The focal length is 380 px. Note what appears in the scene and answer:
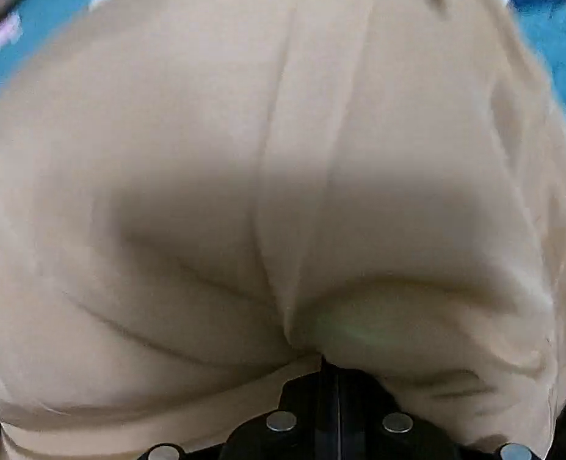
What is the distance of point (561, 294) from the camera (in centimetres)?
10.1

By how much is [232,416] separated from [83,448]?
7.1 centimetres

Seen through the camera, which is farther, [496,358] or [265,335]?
[265,335]

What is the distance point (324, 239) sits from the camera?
0.081 metres

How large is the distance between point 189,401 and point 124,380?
0.021m

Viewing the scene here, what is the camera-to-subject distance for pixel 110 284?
9.6 centimetres

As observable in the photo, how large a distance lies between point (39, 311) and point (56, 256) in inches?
0.82

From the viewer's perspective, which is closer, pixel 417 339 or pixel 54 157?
pixel 417 339

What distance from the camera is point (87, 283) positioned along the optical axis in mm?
97

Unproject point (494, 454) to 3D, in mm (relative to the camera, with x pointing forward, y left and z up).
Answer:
(57, -41, -45)

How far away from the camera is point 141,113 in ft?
0.288

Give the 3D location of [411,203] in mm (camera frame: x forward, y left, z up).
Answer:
(75, -26, 6)

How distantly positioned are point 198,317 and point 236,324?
0.010 metres

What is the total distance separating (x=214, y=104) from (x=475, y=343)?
8.0cm

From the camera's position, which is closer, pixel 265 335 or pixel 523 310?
pixel 523 310

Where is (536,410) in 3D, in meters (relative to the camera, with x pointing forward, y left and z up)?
(0.067, -0.060, -0.043)

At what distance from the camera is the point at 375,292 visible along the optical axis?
0.266ft

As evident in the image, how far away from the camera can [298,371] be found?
0.325 feet

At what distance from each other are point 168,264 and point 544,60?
0.169m

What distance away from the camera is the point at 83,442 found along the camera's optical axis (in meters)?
0.112

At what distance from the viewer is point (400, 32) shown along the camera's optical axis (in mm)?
81
